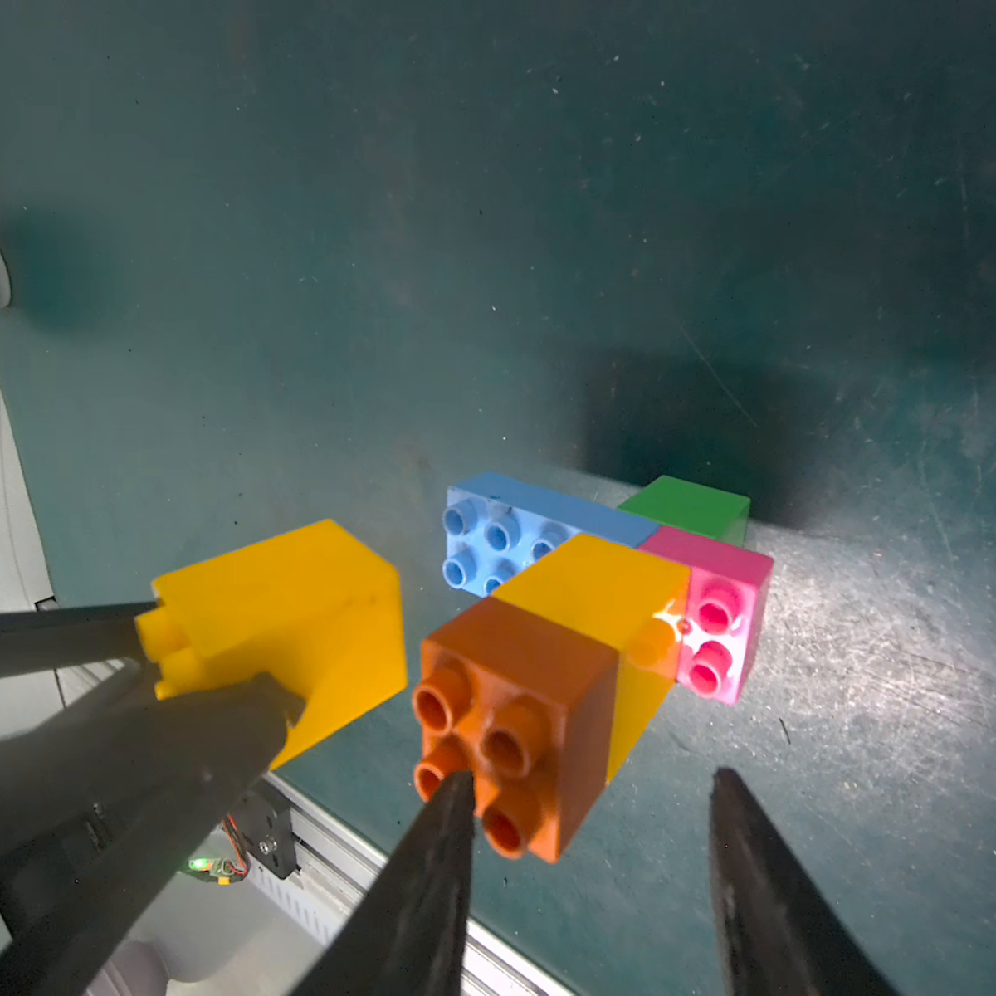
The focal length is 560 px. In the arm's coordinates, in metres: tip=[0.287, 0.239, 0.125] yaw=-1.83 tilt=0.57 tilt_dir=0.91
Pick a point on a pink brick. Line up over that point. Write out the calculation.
Pink brick: pixel (730, 575)
Spot straight below the gripper: (574, 809)
Gap right in the picture ~ 0.009 m
Gap up in the picture ~ 0.022 m
Picture right, in the arm's axes = (cos(yaw), sin(yaw)) = (cos(-1.83), sin(-1.83)) = (-0.256, -0.967)
Picture up, in the arm's axes = (-sin(yaw), cos(yaw)) = (0.967, -0.256)
Move = gap right * picture right + gap up * picture up = 0.009 * (-0.256, -0.967) + 0.022 * (0.967, -0.256) = (0.019, -0.014) m
Target = tip + move = (0.287, 0.239) + (0.019, -0.014) = (0.306, 0.225) m
Distance to move = sqrt(0.019**2 + (-0.014)**2) = 0.024 m
Lined up to begin with (within 0.02 m)? 0.024 >= 0.02, so no
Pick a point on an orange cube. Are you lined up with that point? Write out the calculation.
Orange cube: pixel (515, 696)
Spot straight below the gripper: (574, 809)
Gap right in the picture ~ -0.010 m
Gap up in the picture ~ 0.018 m
Picture right, in the arm's axes = (cos(yaw), sin(yaw)) = (cos(-1.83), sin(-1.83)) = (-0.256, -0.967)
Picture up, in the arm's axes = (-sin(yaw), cos(yaw)) = (0.967, -0.256)
Move = gap right * picture right + gap up * picture up = -0.010 * (-0.256, -0.967) + 0.018 * (0.967, -0.256) = (0.020, 0.005) m
Target = tip + move = (0.287, 0.239) + (0.020, 0.005) = (0.307, 0.244) m
Distance to move = sqrt(0.020**2 + 0.005**2) = 0.021 m
Lined up (within 0.02 m)? 0.021 >= 0.02, so no
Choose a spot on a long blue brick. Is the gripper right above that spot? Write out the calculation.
Long blue brick: pixel (509, 520)
Spot straight below the gripper: (574, 809)
Gap right in the picture ~ -0.056 m
Gap up in the picture ~ 0.024 m
Picture right, in the arm's axes = (cos(yaw), sin(yaw)) = (cos(-1.83), sin(-1.83)) = (-0.256, -0.967)
Picture up, in the arm's axes = (-sin(yaw), cos(yaw)) = (0.967, -0.256)
Move = gap right * picture right + gap up * picture up = -0.056 * (-0.256, -0.967) + 0.024 * (0.967, -0.256) = (0.038, 0.048) m
Target = tip + move = (0.287, 0.239) + (0.038, 0.048) = (0.325, 0.287) m
Distance to move = sqrt(0.038**2 + 0.048**2) = 0.061 m
Lined up (within 0.02 m)? 0.061 >= 0.02, so no
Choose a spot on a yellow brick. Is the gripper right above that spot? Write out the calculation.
Yellow brick: pixel (288, 607)
Spot straight below the gripper: (574, 809)
Gap right in the picture ~ -0.060 m
Gap up in the picture ~ 0.024 m
Picture right, in the arm's axes = (cos(yaw), sin(yaw)) = (cos(-1.83), sin(-1.83)) = (-0.256, -0.967)
Picture up, in the arm's axes = (-sin(yaw), cos(yaw)) = (0.967, -0.256)
Move = gap right * picture right + gap up * picture up = -0.060 * (-0.256, -0.967) + 0.024 * (0.967, -0.256) = (0.039, 0.052) m
Target = tip + move = (0.287, 0.239) + (0.039, 0.052) = (0.326, 0.291) m
Distance to move = sqrt(0.039**2 + 0.052**2) = 0.065 m
Lined up (within 0.02 m)? 0.065 >= 0.02, so no
